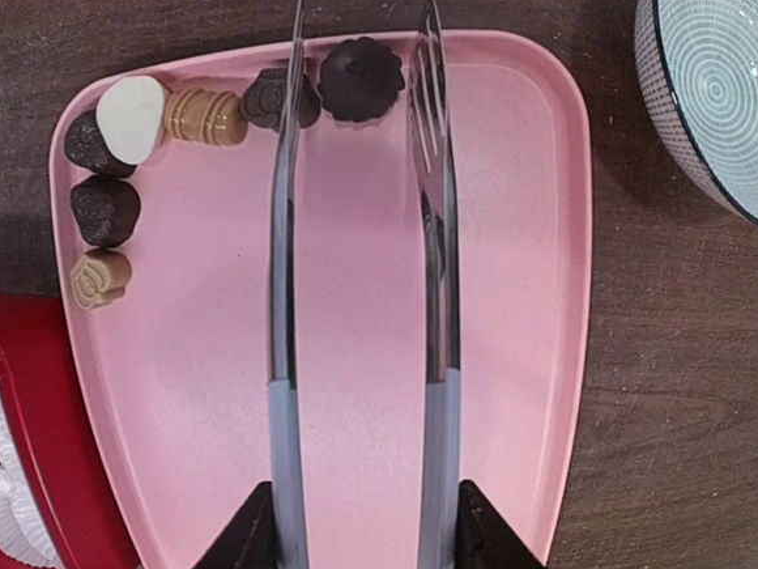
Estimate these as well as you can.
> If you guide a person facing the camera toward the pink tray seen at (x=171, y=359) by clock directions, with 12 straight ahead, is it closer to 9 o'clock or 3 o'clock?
3 o'clock
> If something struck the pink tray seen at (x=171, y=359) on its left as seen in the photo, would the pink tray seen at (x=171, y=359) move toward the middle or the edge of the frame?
The middle
